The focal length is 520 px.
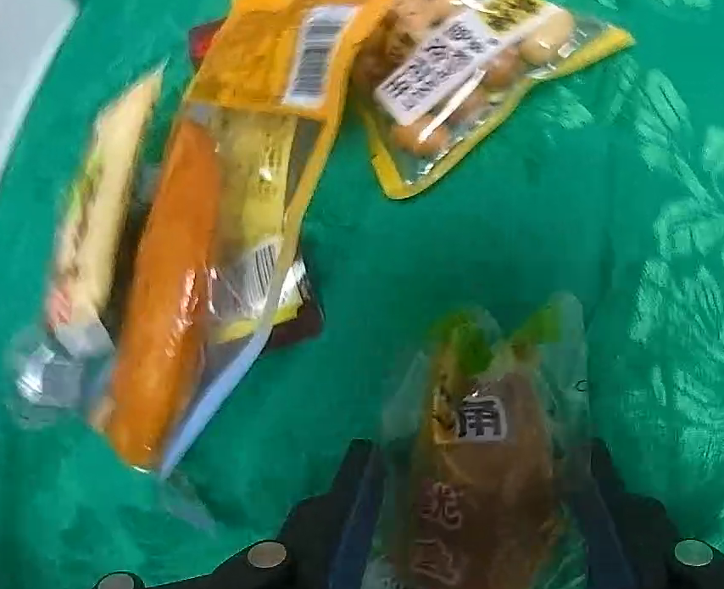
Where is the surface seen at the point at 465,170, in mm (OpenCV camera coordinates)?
(28, -36, 144)

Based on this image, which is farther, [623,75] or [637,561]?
[623,75]

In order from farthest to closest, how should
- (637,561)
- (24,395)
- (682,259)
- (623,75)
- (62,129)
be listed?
1. (62,129)
2. (24,395)
3. (623,75)
4. (682,259)
5. (637,561)

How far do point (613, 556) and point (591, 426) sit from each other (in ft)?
0.139

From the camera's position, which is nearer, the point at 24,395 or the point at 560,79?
the point at 560,79

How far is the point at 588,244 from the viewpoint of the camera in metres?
0.124

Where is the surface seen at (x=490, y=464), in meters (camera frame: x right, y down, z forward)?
(0.027, 0.037, 0.108)

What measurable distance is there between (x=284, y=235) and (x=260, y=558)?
0.075 meters

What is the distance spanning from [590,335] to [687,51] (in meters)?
0.097

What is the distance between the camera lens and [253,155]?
0.134 m

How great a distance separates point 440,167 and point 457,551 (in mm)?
100

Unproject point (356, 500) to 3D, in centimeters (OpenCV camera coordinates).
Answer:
(-0.2, 3.8, 9.3)

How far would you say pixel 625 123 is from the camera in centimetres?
12.8

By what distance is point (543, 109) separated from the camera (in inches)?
5.50

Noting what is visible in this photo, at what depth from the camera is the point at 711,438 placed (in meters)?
0.097

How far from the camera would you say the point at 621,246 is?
0.393 ft

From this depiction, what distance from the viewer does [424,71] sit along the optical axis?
14.1cm

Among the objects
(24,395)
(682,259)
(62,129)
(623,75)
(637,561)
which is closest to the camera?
(637,561)

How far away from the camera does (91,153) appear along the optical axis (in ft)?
0.545

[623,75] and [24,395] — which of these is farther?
[24,395]

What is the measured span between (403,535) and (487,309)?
0.060 meters

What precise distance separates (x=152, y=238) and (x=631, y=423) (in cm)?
13.6

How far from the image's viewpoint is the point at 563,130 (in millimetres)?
135
